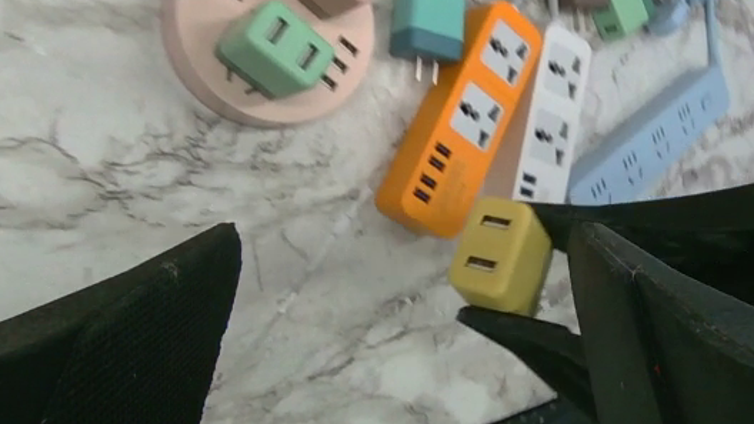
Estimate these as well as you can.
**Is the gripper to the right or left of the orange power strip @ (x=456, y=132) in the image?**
left

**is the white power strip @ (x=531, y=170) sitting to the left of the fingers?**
no

